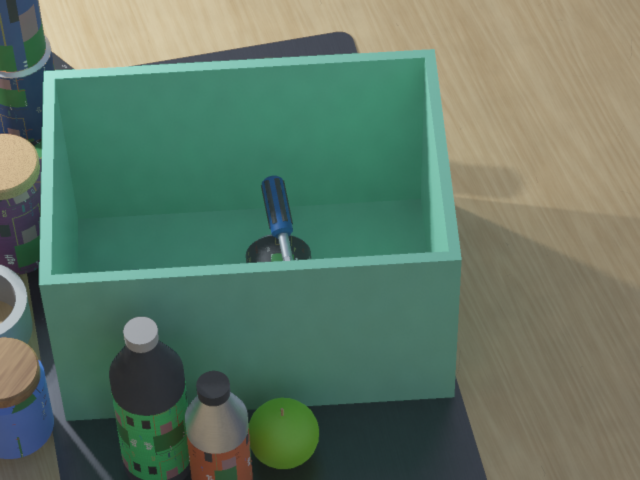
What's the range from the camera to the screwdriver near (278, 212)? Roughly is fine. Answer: 2.2 m
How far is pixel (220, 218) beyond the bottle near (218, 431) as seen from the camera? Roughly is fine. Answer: 0.3 m
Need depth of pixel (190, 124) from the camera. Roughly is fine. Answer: 2.2 m
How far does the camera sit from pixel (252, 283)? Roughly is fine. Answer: 2.0 m
